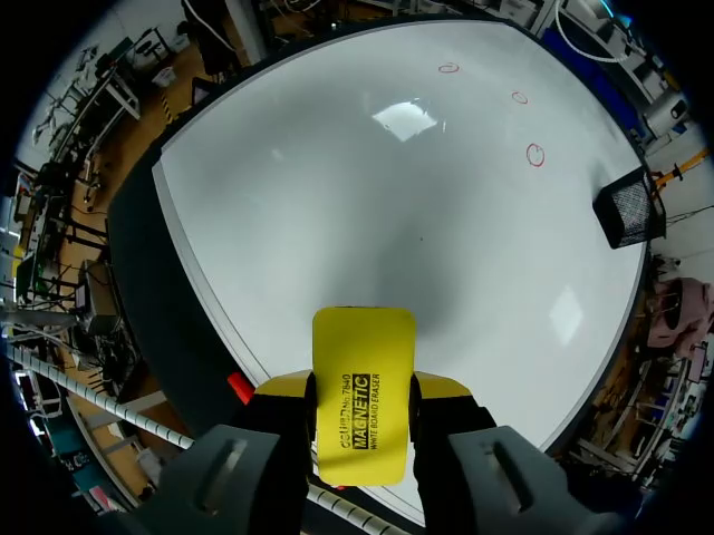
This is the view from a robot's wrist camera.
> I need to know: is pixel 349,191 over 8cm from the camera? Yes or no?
yes
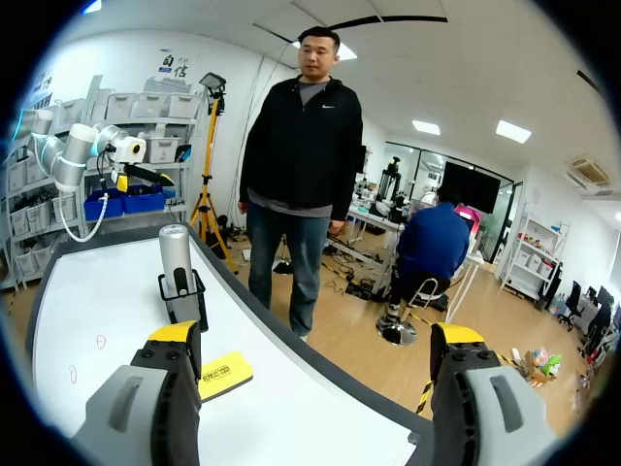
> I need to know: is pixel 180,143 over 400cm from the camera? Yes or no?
no
